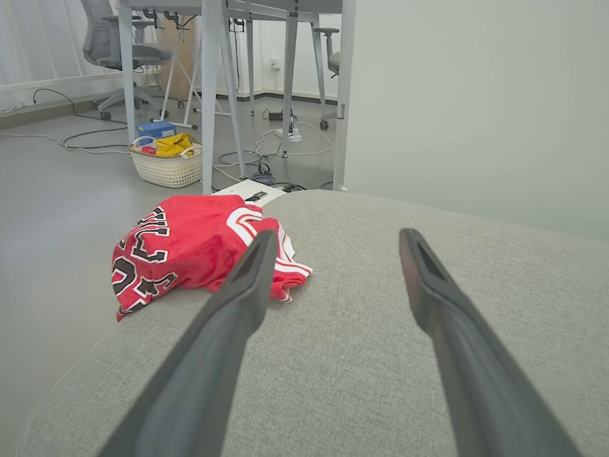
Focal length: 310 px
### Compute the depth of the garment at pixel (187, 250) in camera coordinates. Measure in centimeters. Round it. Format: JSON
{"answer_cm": 31}

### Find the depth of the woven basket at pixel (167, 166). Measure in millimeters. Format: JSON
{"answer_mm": 1313}

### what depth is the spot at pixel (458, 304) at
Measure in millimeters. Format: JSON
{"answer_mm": 73}

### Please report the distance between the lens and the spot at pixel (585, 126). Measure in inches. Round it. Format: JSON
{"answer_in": 20}

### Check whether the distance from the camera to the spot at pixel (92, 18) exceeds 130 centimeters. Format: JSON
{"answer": true}

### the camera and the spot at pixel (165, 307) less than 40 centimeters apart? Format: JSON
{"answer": true}

